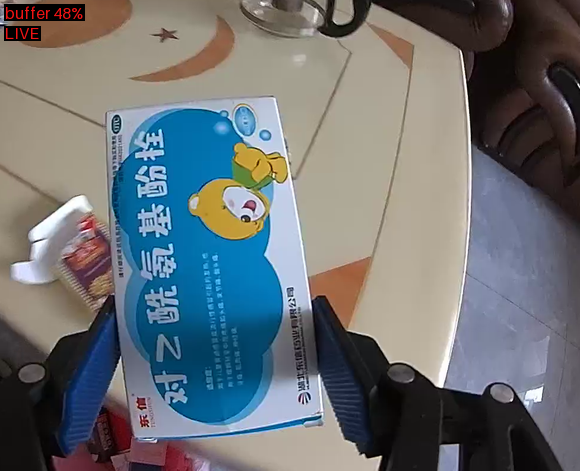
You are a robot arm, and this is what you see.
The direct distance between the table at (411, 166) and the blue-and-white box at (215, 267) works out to 37.5 centimetres.
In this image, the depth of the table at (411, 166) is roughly 42.6 centimetres.
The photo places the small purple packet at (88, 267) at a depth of 25.2 centimetres.
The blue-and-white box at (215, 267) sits 10.6 centimetres from the camera.
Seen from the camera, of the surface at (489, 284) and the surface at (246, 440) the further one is the surface at (489, 284).
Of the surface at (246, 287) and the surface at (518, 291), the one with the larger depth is the surface at (518, 291).
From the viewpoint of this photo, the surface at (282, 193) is 11.5 centimetres away.
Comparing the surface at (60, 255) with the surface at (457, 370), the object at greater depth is the surface at (457, 370).
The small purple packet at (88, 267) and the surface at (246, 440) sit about 18.4 centimetres from each other.
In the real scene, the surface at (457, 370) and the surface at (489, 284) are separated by 29.6 centimetres, point to point.
